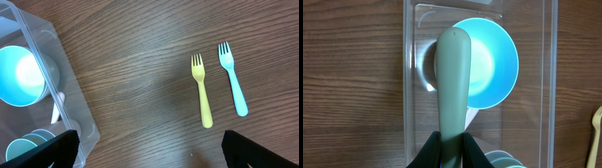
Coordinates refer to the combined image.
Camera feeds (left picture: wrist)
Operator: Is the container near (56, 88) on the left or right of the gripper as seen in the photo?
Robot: Left!
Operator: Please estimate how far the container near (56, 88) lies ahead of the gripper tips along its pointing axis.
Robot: That'd be 15.9 cm.
